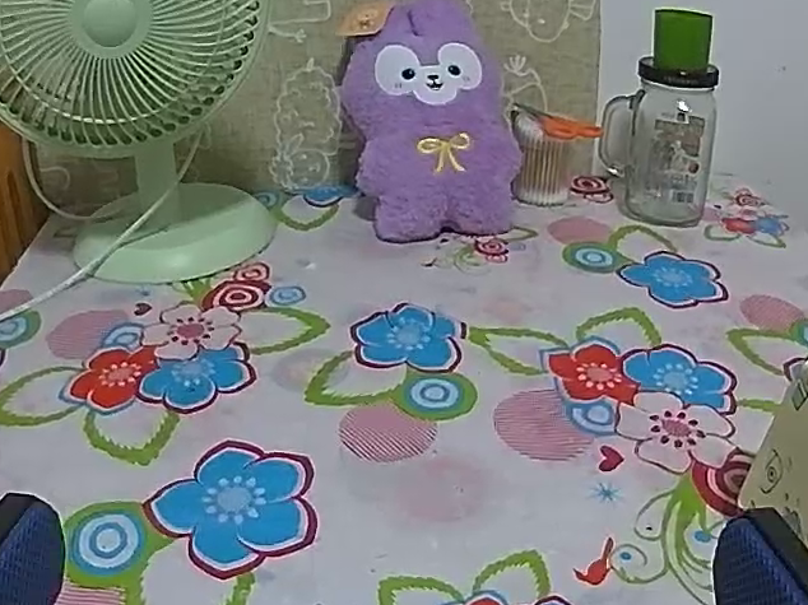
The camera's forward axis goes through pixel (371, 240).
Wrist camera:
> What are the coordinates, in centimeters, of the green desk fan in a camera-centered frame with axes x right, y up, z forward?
(-17.1, 13.9, 47.9)
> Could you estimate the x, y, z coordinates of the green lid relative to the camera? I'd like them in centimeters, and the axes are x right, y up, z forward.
(25.1, 20.1, 60.9)
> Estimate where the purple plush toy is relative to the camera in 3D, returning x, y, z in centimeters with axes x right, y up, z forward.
(4.1, 11.7, 63.2)
